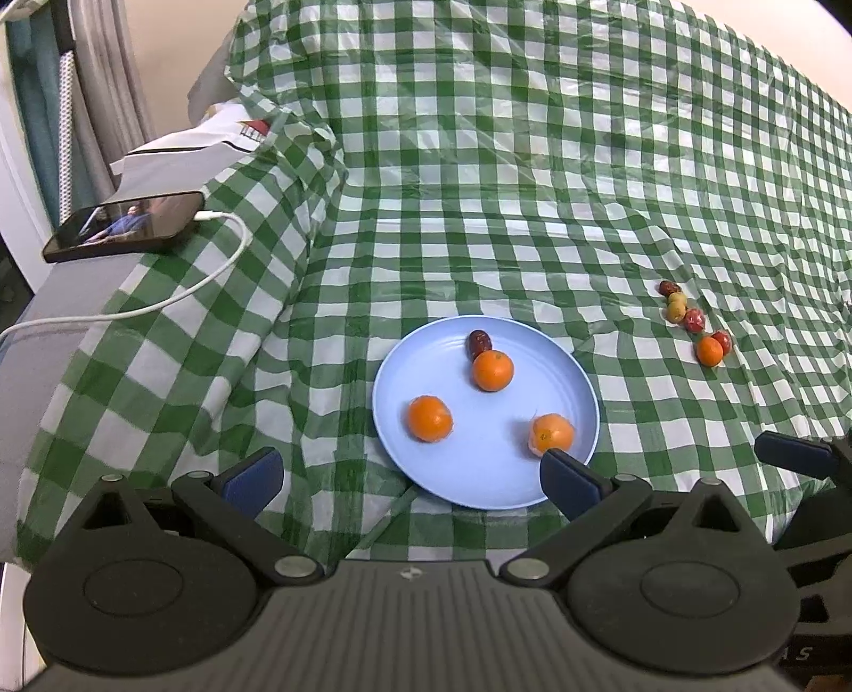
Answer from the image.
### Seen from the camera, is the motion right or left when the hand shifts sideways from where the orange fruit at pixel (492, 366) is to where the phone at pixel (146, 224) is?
left

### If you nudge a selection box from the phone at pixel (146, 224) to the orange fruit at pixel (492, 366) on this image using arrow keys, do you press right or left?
right

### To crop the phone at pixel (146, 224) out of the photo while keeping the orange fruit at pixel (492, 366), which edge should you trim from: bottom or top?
top

